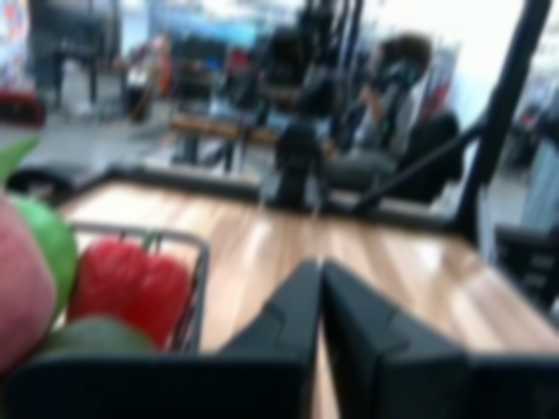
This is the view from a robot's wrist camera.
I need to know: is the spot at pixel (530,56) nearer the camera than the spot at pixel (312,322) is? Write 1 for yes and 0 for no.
0

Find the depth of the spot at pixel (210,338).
373 millimeters.

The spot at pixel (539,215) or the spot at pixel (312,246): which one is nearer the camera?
The spot at pixel (312,246).

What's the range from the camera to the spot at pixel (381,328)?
65 millimeters.

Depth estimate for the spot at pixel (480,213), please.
708 millimeters.

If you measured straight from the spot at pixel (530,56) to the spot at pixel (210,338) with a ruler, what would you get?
696 millimeters.

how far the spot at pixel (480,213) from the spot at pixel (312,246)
347 millimeters.

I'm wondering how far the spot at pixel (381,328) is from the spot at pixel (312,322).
12 millimeters.

